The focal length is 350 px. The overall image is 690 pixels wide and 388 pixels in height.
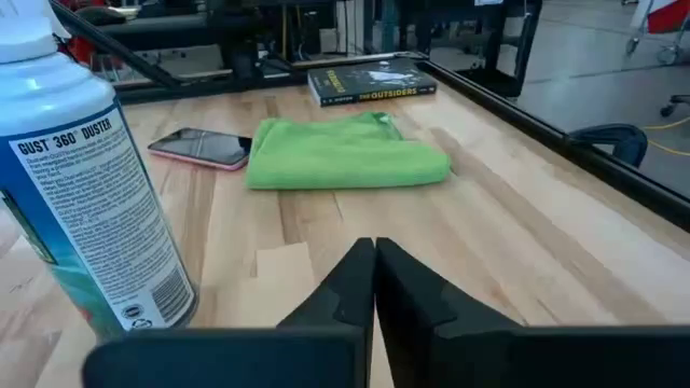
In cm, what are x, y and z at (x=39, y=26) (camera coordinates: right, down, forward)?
(-12.7, -7.1, 14.6)

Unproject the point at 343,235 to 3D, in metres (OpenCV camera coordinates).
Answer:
(0.000, 0.036, 0.319)

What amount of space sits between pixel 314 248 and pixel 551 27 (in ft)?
18.471

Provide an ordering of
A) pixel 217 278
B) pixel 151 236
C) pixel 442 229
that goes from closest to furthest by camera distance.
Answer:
1. pixel 151 236
2. pixel 217 278
3. pixel 442 229

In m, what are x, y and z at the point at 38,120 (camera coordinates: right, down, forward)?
(-0.124, -0.031, 0.142)

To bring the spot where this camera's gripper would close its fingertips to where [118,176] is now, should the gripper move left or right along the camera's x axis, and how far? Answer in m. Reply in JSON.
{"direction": "left", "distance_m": 0.122}

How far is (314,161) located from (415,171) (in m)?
0.113

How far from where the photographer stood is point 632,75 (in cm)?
321.8

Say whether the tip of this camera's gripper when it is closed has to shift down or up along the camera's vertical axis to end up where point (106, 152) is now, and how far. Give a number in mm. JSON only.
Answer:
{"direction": "up", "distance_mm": 39}

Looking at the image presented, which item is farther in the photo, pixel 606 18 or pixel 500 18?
pixel 606 18

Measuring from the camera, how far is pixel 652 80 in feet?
10.218

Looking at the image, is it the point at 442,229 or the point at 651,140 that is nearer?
the point at 442,229

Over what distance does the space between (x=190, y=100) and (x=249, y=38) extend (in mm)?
160

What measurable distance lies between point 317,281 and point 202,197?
18.2 cm

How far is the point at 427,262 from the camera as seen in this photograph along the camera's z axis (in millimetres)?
285

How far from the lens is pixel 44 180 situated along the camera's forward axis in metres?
0.152

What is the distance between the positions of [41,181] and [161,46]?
2.887 feet

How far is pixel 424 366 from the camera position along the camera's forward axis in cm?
6.2

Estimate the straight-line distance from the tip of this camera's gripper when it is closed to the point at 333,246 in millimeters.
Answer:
200

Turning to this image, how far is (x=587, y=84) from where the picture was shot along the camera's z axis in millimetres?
3090

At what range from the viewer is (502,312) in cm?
24.2

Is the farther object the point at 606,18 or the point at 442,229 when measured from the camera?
the point at 606,18

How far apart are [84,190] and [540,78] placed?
386.0 centimetres

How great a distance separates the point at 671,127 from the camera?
7.722 feet

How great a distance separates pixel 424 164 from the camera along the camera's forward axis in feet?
1.237

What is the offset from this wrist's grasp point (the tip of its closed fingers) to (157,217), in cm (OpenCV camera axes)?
(-11.8, -0.6, 9.4)

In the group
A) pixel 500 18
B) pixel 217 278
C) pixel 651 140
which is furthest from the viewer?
pixel 500 18
